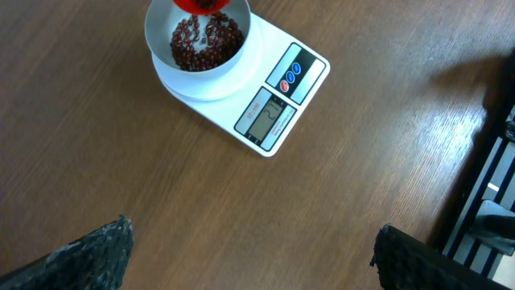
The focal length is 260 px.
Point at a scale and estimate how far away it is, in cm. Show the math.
Location: (253, 100)
Opposite edges: (205, 117), (268, 23)
Apparent size = √((268 − 205)² + (117 − 23)²) = 113 px
True size ≈ 15.2 cm
Depth = focal length × true size ÷ apparent size = 260 × 15.2 ÷ 113 = 35.0 cm
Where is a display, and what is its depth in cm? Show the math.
Location: (265, 121)
Opposite edges: (254, 136), (277, 104)
Apparent size = √((277 − 254)² + (136 − 104)²) = 39 px
True size ≈ 5.1 cm
Depth = focal length × true size ÷ apparent size = 260 × 5.1 ÷ 39 = 34.0 cm
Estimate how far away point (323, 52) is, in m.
0.36
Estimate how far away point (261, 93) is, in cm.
33.7
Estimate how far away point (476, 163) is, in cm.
32.6
